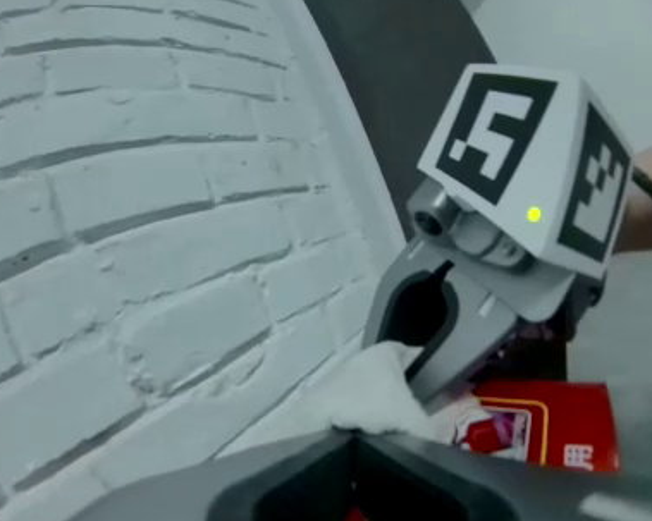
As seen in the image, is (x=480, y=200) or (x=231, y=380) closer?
(x=480, y=200)

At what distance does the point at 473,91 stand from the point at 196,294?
21.4 centimetres

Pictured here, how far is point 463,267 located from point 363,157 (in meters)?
0.281

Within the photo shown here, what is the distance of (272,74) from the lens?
1.012 feet

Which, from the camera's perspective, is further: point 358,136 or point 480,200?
point 358,136

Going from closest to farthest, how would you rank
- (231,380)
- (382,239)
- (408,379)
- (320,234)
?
(408,379), (231,380), (320,234), (382,239)

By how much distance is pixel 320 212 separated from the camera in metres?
0.313

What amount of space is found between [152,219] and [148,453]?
16.9 centimetres

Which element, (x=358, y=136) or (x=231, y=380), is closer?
(x=231, y=380)

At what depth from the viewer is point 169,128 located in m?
0.201

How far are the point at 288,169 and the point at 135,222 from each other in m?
0.172

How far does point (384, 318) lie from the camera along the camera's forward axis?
16.3 centimetres

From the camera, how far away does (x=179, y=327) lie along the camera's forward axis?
0.570 ft

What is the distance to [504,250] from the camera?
0.317 ft

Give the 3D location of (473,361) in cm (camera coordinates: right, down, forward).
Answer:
(6.8, 4.5, 10.2)

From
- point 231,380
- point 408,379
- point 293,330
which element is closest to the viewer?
point 408,379

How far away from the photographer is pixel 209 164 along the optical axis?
0.223 metres

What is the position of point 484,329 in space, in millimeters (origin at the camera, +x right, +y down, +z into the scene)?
(72, 30, 103)

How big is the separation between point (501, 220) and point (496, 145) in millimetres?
31

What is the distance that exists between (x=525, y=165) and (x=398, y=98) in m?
0.311

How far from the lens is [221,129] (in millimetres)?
239

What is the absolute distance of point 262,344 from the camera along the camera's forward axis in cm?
21.9

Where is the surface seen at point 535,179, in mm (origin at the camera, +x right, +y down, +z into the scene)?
(67, -29, 70)
